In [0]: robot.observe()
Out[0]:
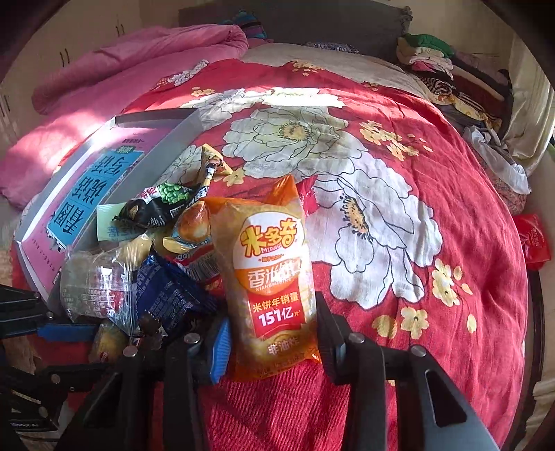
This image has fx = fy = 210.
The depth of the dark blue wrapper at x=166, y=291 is 11.5 cm.
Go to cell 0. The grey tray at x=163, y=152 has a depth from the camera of 20.6 cm.
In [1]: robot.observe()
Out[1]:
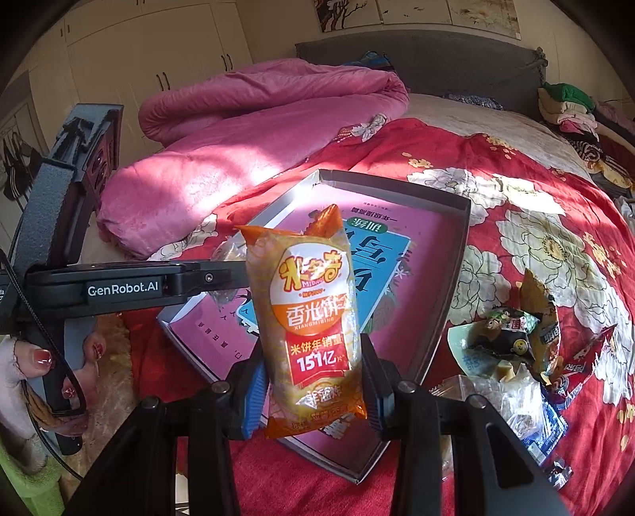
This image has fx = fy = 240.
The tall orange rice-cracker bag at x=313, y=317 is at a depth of 9.0 cm.
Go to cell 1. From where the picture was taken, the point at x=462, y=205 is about 24.8 cm away.
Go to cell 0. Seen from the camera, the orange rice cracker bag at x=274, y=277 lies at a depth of 8.9 cm.
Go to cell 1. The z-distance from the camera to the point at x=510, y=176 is 32.8 cm.
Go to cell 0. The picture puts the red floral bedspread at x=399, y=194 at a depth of 16.1 cm.
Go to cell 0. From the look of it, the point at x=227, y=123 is 26.0 cm from the camera.
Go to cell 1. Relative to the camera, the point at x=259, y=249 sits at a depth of 9.1 cm.
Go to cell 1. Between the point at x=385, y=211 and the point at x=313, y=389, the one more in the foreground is the point at x=313, y=389.
